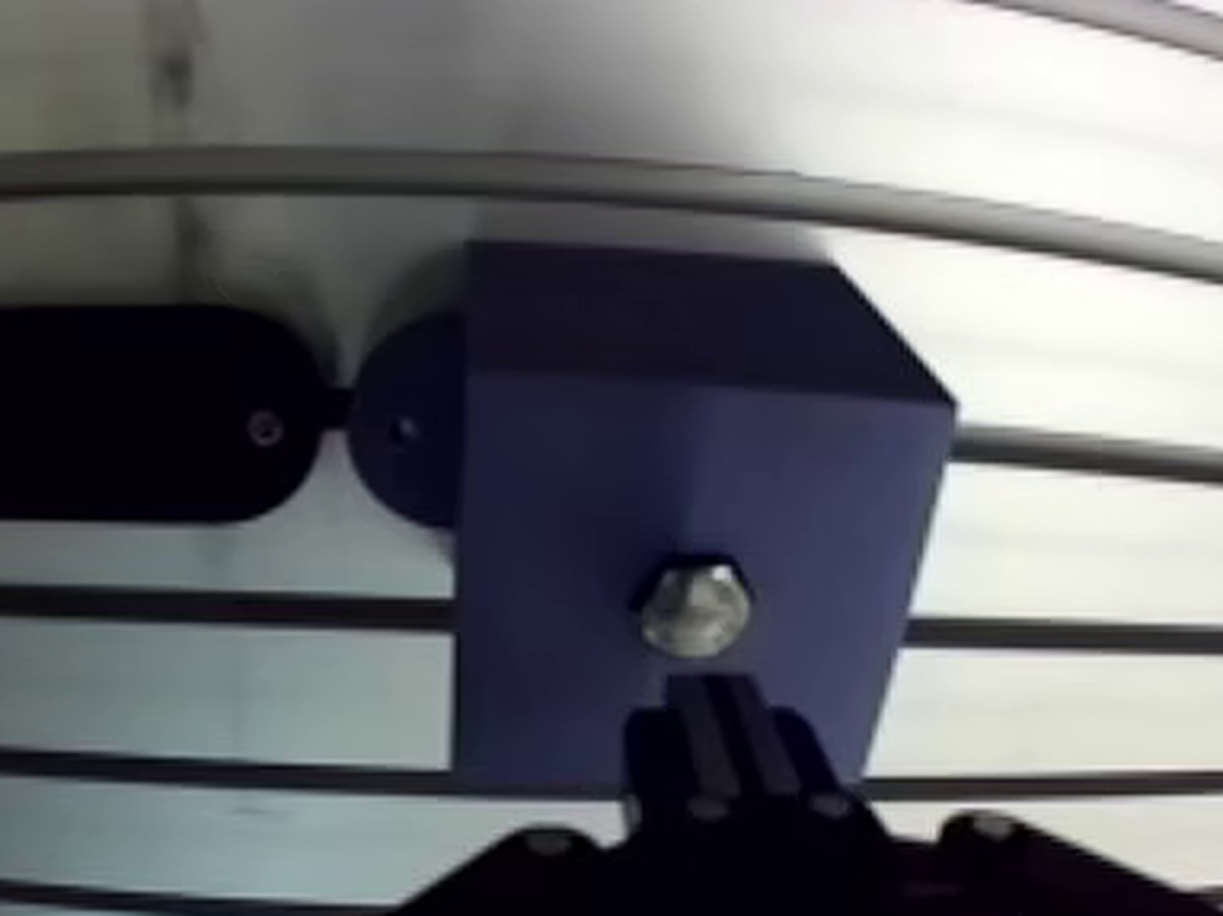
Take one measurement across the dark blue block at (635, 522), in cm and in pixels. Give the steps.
Actual size ≈ 7.3 cm
Opposite edges: (462, 514), (925, 536)
Size in pixels = √((925 - 462)² + (536 - 514)²) = 464 px
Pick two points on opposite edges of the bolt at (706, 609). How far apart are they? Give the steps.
Actual size ≈ 1.8 cm
Opposite edges: (640, 609), (752, 609)
Size in pixels = 752 - 640 = 112 px
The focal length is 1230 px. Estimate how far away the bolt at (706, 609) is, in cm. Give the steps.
Depth = focal length × actual size / size in pixels = 1230 × 1.8 / 112 = 19.8 cm
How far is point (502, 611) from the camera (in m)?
0.191
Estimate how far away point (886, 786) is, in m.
0.311
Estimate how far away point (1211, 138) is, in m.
0.213
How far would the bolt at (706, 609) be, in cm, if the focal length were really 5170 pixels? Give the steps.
Depth = focal length × actual size / size in pixels = 5170 × 1.8 / 112 = 83.1 cm
